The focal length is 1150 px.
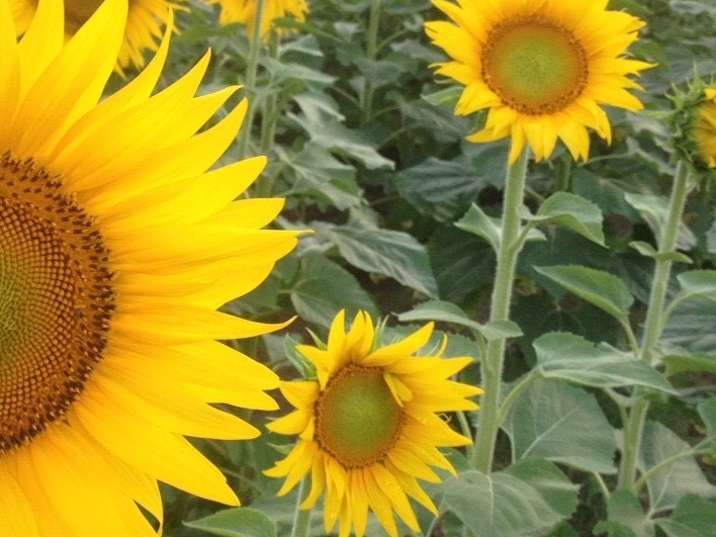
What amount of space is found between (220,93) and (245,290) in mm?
191

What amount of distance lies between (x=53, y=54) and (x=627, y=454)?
1.62m

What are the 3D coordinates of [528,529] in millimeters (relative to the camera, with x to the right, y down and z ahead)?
(232, 357, 1641)

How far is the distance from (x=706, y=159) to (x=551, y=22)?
0.46 metres

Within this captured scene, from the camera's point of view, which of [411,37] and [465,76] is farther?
[411,37]

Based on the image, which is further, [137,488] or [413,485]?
[413,485]

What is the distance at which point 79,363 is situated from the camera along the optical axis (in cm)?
107

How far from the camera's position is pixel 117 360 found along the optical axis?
1103mm

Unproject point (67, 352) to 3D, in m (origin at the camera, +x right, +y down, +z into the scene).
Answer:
(-0.27, 0.08, 1.06)

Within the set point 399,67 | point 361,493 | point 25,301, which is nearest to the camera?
point 25,301

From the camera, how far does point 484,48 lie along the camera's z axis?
238 cm

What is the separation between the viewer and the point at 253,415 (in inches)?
92.9

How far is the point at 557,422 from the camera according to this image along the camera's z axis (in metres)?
2.06

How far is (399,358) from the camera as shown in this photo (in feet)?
5.05

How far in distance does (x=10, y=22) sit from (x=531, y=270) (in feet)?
9.09

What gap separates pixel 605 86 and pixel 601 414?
689 mm

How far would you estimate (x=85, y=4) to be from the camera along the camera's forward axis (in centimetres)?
270

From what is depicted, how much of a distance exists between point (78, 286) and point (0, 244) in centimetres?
8

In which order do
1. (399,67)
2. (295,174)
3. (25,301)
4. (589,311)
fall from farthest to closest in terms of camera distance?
1. (399,67)
2. (589,311)
3. (295,174)
4. (25,301)

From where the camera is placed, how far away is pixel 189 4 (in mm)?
3757

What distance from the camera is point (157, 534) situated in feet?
3.67

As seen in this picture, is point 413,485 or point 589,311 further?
point 589,311

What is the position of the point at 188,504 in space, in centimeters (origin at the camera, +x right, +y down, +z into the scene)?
(-38, 52, 257)
